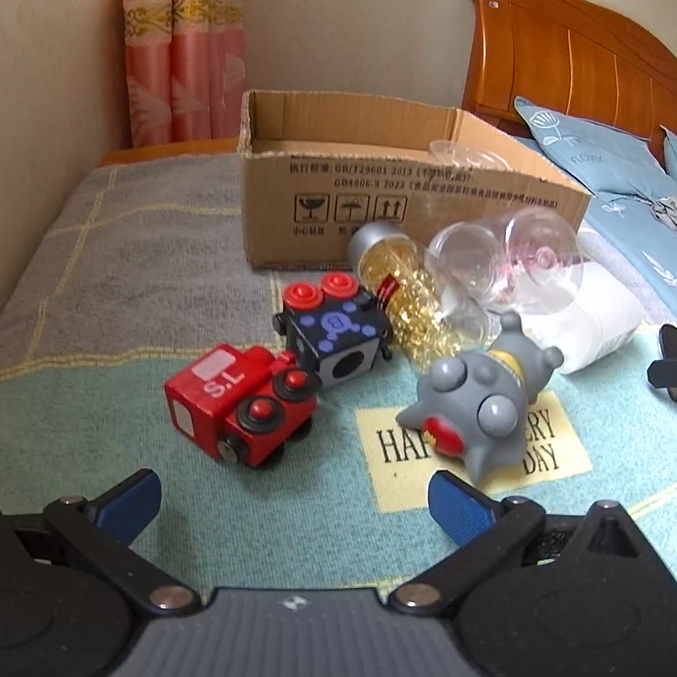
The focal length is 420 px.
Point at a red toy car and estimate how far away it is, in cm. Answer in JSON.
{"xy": [238, 404], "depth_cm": 16.0}
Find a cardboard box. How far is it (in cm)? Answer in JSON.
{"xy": [328, 163], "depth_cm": 20.7}
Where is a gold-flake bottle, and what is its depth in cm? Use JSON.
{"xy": [434, 318], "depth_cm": 18.3}
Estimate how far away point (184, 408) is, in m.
0.162
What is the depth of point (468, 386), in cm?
15.9
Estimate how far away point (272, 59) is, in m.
0.974
